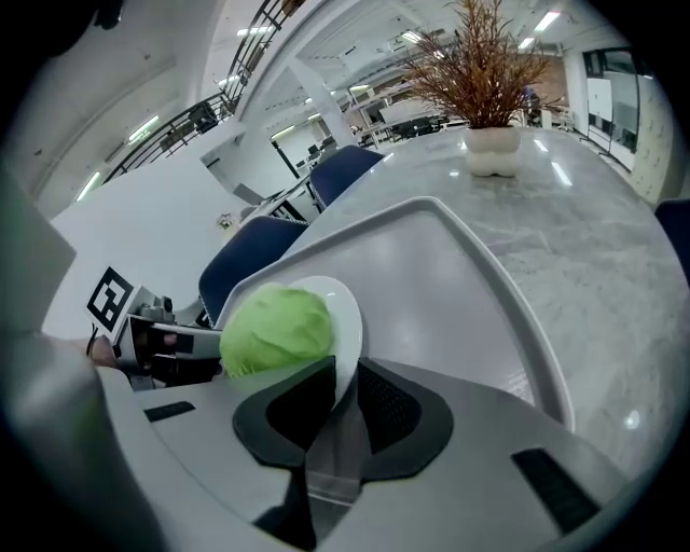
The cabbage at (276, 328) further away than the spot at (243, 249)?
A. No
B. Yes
A

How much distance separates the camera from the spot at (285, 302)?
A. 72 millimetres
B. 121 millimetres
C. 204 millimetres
B

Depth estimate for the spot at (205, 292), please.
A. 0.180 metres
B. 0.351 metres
B

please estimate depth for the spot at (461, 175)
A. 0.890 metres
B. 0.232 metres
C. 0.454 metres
B

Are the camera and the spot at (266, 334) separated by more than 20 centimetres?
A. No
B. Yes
A

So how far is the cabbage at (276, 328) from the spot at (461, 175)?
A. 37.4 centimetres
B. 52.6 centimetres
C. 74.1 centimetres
A

